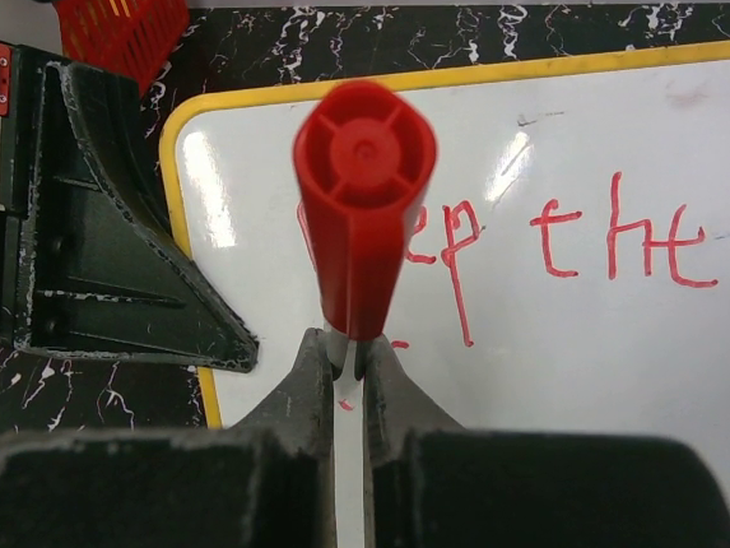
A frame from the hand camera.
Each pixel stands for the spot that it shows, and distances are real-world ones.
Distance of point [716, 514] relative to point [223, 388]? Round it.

0.19 m

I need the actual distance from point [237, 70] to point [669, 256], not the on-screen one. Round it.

0.43 m

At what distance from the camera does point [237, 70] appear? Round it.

0.48 m

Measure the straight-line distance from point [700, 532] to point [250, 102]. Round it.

0.17 m

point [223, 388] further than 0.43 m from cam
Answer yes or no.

no

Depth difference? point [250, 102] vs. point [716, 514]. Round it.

0.14 m

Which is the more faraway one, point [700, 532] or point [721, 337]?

point [721, 337]

